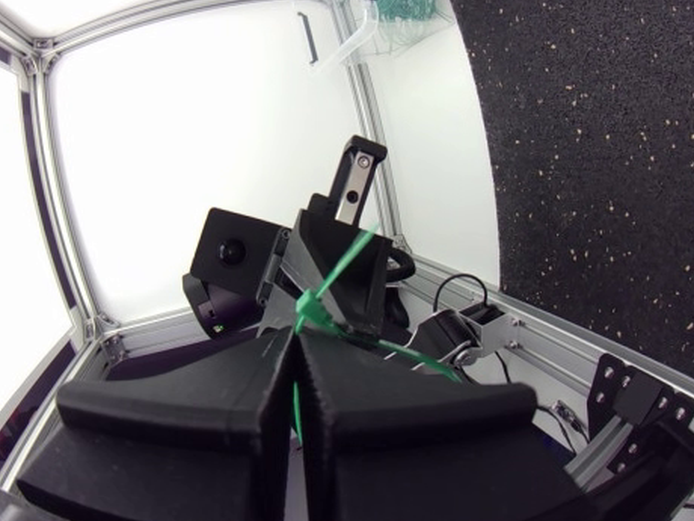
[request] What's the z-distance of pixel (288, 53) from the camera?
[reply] ~0.680 m
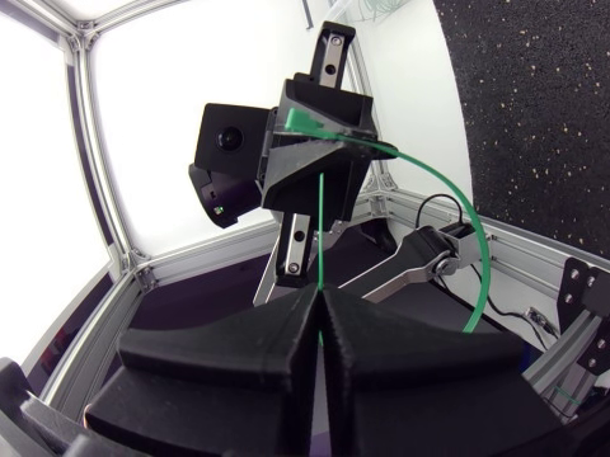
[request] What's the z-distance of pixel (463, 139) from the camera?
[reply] ~0.441 m
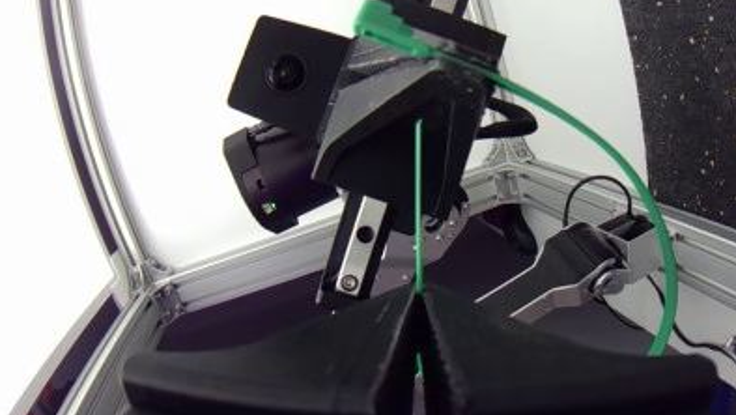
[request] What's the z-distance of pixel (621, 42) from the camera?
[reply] ~0.404 m
